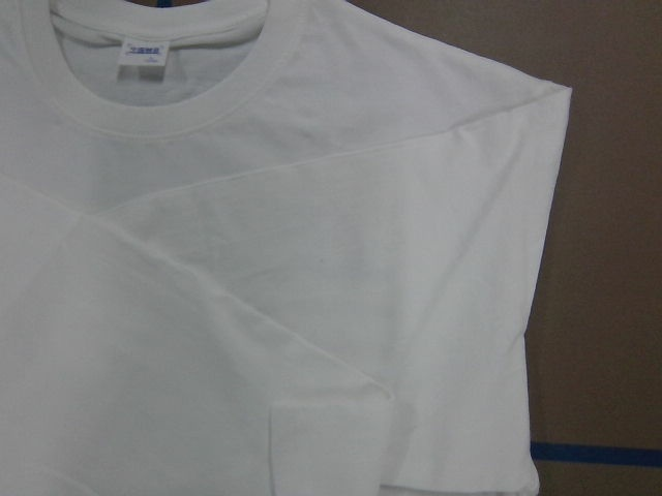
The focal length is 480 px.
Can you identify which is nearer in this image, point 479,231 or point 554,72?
point 479,231

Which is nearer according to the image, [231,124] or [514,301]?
[514,301]

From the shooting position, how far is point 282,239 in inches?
11.78

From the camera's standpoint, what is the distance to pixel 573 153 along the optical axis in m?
0.314

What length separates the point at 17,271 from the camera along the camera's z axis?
0.957 ft

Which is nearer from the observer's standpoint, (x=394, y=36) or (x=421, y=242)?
(x=421, y=242)

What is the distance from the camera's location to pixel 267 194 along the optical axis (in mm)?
305

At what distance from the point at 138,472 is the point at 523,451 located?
0.718ft

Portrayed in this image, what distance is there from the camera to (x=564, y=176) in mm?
311

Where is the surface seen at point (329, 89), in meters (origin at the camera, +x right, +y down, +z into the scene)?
(-0.002, -0.105, 0.319)

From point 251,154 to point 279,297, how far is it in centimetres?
9.5

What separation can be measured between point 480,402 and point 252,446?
135mm

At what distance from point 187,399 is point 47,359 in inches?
3.44

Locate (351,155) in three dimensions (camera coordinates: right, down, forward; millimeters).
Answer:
(12, -59, 311)

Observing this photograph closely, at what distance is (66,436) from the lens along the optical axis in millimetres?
272

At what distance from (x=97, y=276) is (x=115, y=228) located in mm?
31

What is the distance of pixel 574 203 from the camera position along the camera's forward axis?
30.8cm

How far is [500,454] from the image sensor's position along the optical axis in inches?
10.75

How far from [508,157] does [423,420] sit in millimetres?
174

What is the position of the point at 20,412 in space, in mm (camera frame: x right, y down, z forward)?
(-180, 96, 275)

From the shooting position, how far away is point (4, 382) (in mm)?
279
